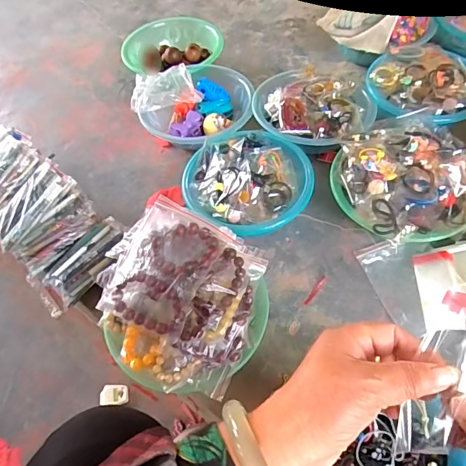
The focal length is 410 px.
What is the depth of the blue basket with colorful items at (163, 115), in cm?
85.9
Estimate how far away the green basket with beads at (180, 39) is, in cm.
99.5
